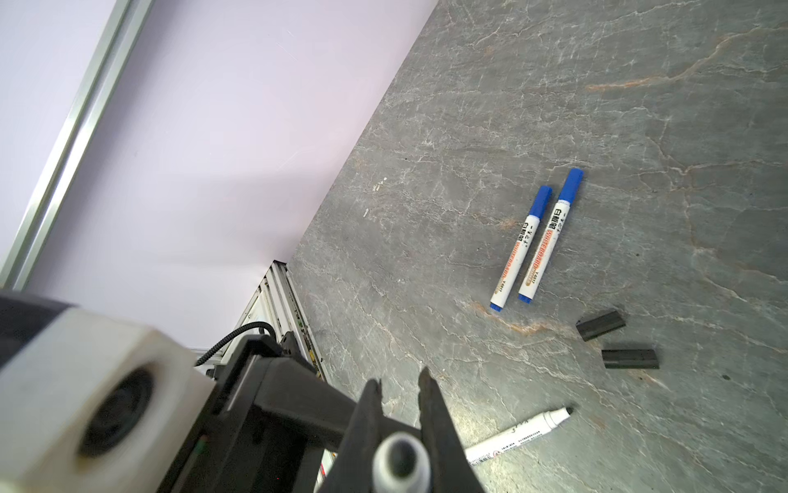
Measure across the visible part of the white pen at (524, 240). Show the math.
Physical size ≈ 13.7 cm
Edges: (494, 309), (548, 186)
Size in pixels = √((548 - 494)² + (309 - 186)²) = 134 px
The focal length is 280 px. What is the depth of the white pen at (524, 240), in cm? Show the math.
Depth = focal length × physical size / size in pixels = 280 × 13.7 / 134 = 28.6 cm
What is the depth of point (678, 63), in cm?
26.4
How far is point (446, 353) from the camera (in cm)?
33.0
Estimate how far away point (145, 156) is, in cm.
48.1
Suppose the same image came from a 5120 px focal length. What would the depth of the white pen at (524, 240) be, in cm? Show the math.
Depth = focal length × physical size / size in pixels = 5120 × 13.7 / 134 = 523.5 cm
